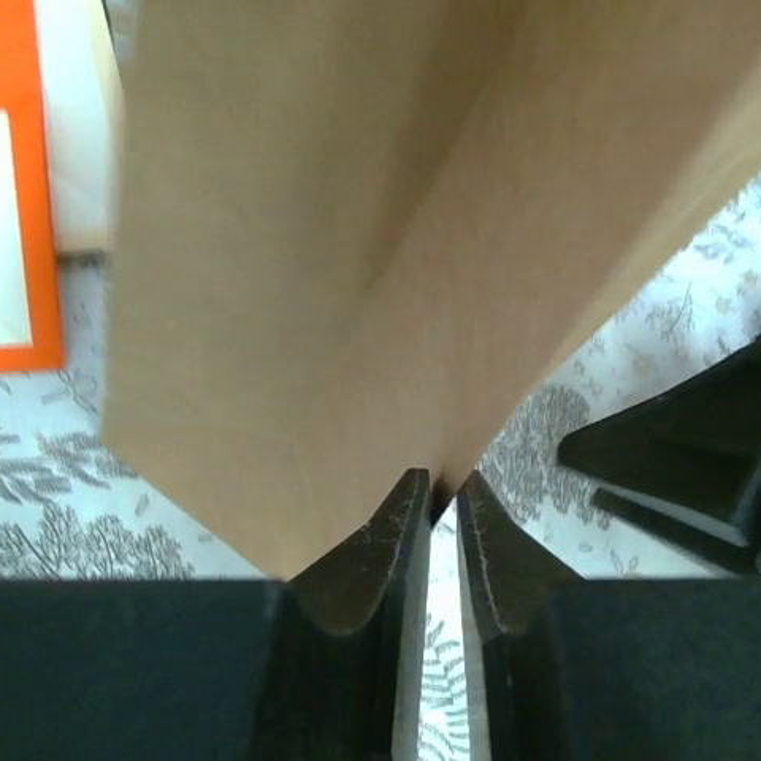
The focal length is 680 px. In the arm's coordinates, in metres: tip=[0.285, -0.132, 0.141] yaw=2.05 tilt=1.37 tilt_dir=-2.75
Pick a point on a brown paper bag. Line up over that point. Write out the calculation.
Brown paper bag: at (351, 284)
Going straight down, the gripper lands at: (315, 588)
Gap right in the picture ≈ -0.025 m (measured in the arm's xy plane; from this camera angle, the point appears right of the landing spot)
Gap up in the picture ≈ 0.043 m
Picture right, in the arm's axes = (cos(yaw), sin(yaw)) = (cos(2.05), sin(2.05)) = (-0.461, 0.887)
Picture up, in the arm's axes = (-sin(yaw), cos(yaw)) = (-0.887, -0.461)
Move = gap right × picture right + gap up × picture up = -0.025 × (-0.461, 0.887) + 0.043 × (-0.887, -0.461) = (-0.027, -0.042) m
New position = tip + move = (0.285, -0.132) + (-0.027, -0.042) = (0.258, -0.174) m
Distance to move = √((-0.027)² + (-0.042)²) = 0.050 m
Already lined up (within 0.02 m)? 0.050 ≥ 0.02, so no
